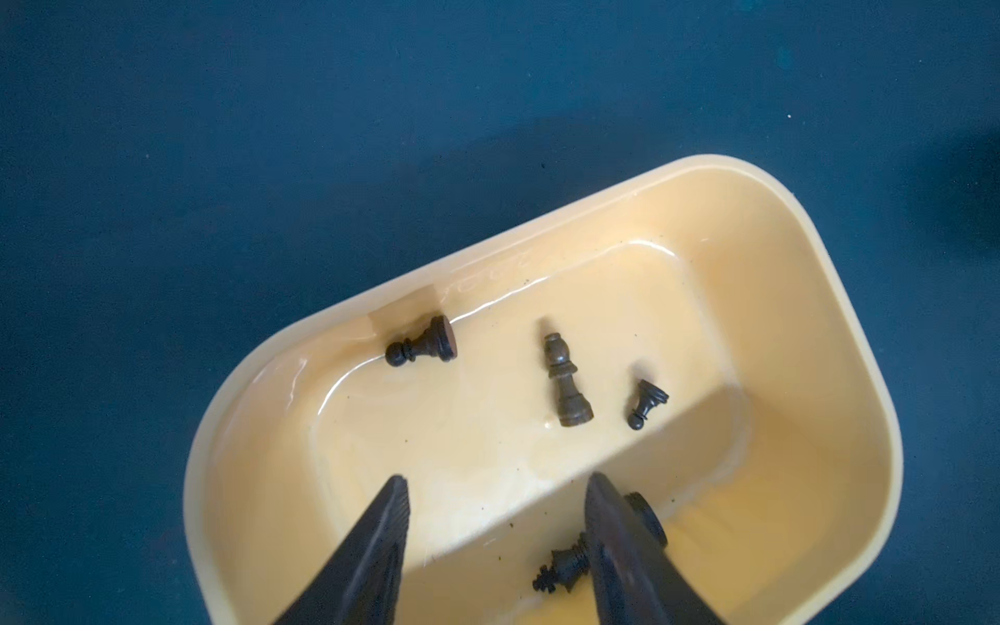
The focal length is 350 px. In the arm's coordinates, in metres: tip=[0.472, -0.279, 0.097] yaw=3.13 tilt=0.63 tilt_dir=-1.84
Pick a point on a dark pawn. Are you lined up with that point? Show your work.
Dark pawn: pixel (435, 344)
Where the gripper would land, going straight down: (467, 438)
Gap right in the picture ≈ -0.015 m
Gap up in the picture ≈ 0.043 m
Picture right, in the arm's axes = (cos(yaw), sin(yaw)) = (cos(3.13), sin(3.13)) = (-1.000, 0.012)
Picture up, in the arm's axes = (-sin(yaw), cos(yaw)) = (-0.012, -1.000)
Move = gap right × picture right + gap up × picture up = -0.015 × (-1.000, 0.012) + 0.043 × (-0.012, -1.000) = (0.014, -0.043) m
Target = tip + move = (0.472, -0.279) + (0.014, -0.043) = (0.486, -0.322) m
Length of the move = √(0.014² + (-0.043)²) = 0.045 m
Lined up (within 0.02 m)? 0.045 ≥ 0.02, so no
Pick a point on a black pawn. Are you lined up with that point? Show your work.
Black pawn: pixel (651, 396)
Where the gripper would land, going straight down: (467, 438)
Gap right in the picture ≈ 0.092 m
Gap up in the picture ≈ 0.018 m
Picture right, in the arm's axes = (cos(yaw), sin(yaw)) = (cos(3.13), sin(3.13)) = (-1.000, 0.012)
Picture up, in the arm's axes = (-sin(yaw), cos(yaw)) = (-0.012, -1.000)
Move = gap right × picture right + gap up × picture up = 0.092 × (-1.000, 0.012) + 0.018 × (-0.012, -1.000) = (-0.092, -0.017) m
Target = tip + move = (0.472, -0.279) + (-0.092, -0.017) = (0.380, -0.296) m
Length of the move = √((-0.092)² + (-0.017)²) = 0.094 m
Lined up (within 0.02 m)? 0.094 ≥ 0.02, so no
